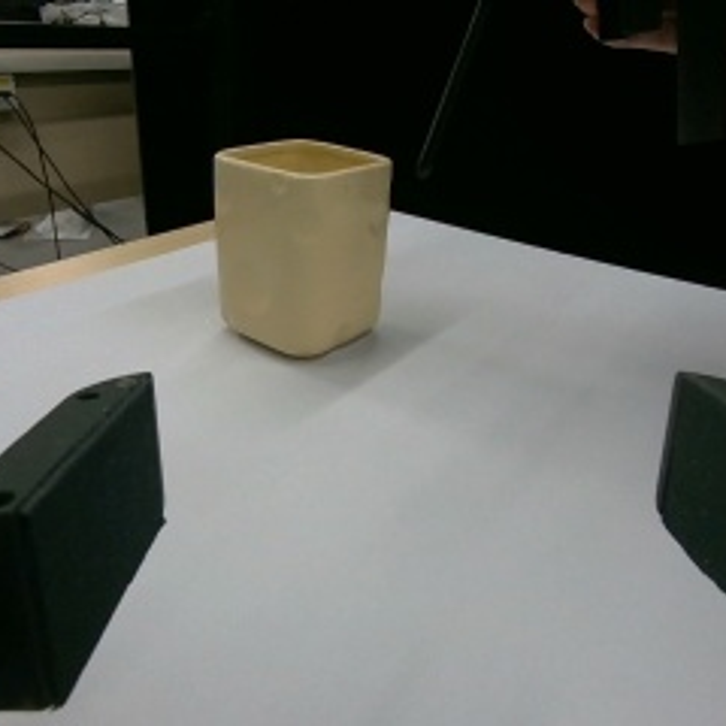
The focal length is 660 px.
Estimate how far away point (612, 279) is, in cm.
55.4
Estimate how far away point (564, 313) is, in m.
0.482
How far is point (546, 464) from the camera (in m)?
0.320
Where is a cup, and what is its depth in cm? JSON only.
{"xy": [300, 189], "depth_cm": 33.8}
